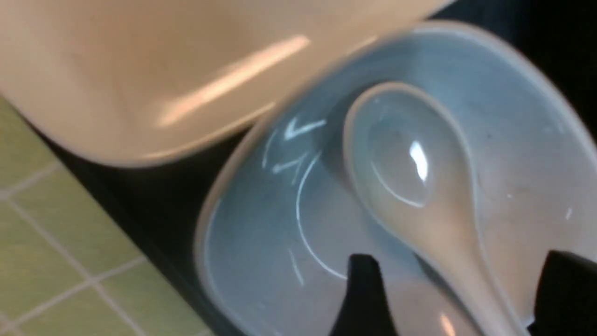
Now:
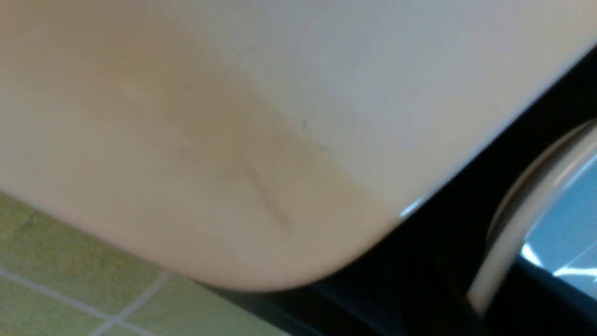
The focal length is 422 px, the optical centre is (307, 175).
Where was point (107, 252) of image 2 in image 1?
[12, 137]
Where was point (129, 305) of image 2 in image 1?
[18, 188]
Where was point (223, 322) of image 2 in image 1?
[88, 227]
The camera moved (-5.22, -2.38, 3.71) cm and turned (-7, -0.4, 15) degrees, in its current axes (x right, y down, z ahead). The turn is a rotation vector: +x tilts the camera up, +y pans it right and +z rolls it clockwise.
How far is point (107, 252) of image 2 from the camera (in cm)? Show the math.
Match in image 1: (12, 137)
Lens distortion: small
Without the rotation = (12, 137) rotated by (7, 0.4, -15) degrees = (8, 163)
Disparity in x = 8 − 107 = -99 px
Pixels from centre = 8 − 307 = -299 px
Depth = (focal length × move right − pixels from centre × move ahead) / disparity = (422 × (-5.22) − (-299) × 3.71) / (-99) = (-2202.84 − (-1109.29)) / (-99) = -1093.55 / (-99) = 11.0 cm
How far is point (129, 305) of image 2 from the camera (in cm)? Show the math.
Match in image 1: (18, 188)
Lens distortion: small
Without the rotation = (18, 188) rotated by (7, 0.4, -15) degrees = (31, 210)
Disparity in x = 31 − 129 = -98 px
Pixels from centre = 31 − 307 = -276 px
Depth = (focal length × move right − pixels from centre × move ahead) / disparity = (422 × (-5.22) − (-276) × 3.71) / (-98) = (-2202.84 − (-1023.96)) / (-98) = -1178.88 / (-98) = 12.0 cm
